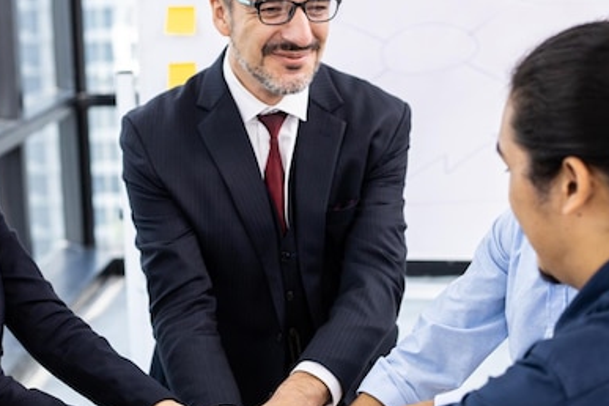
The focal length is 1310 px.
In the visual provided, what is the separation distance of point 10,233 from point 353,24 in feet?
6.69

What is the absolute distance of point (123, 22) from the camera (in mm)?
6705

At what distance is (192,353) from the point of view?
8.06ft

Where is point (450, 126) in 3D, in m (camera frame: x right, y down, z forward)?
(0.47, -0.25, 4.24)

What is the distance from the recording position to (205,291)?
256 centimetres

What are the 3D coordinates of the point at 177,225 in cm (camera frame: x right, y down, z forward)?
(-25, 5, 257)

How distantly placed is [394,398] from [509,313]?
10.2 inches

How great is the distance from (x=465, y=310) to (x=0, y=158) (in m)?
3.86

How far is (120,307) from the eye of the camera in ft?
20.4

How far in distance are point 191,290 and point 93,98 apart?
4.26m

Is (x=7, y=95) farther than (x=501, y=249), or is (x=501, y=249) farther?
(x=7, y=95)

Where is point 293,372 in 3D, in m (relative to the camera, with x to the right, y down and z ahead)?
(-0.02, 0.32, 2.43)

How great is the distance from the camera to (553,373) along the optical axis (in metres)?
1.29

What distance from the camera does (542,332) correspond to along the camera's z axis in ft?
7.01

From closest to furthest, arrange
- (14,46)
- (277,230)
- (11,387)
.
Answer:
1. (11,387)
2. (277,230)
3. (14,46)

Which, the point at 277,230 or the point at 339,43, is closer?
the point at 277,230

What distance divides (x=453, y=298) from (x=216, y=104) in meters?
0.67

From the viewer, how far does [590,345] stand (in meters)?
1.29

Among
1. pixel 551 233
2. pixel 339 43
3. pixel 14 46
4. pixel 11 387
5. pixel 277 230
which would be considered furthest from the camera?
pixel 14 46

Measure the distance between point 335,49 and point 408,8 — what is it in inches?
10.7

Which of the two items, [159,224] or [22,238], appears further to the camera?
[22,238]

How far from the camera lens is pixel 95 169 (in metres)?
6.82

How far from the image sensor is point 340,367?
243cm
